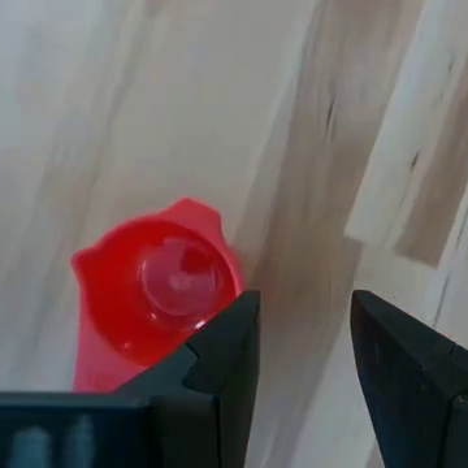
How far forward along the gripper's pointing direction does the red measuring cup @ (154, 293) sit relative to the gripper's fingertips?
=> Roughly 6.6 cm.
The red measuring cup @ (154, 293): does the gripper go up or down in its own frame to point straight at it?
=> Down.
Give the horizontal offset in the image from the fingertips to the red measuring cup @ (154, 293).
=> Left: 6.2 cm.
